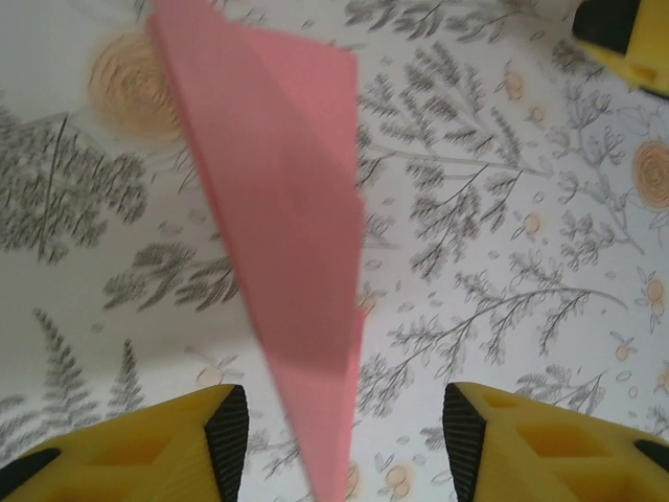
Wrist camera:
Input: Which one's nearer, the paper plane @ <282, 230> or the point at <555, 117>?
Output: paper plane @ <282, 230>
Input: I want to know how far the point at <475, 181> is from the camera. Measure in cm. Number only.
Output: 18.7
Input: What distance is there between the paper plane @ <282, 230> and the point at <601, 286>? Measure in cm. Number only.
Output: 17.1
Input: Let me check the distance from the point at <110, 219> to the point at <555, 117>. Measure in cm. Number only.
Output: 20.7
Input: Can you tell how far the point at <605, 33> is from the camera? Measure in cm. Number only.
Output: 15.0
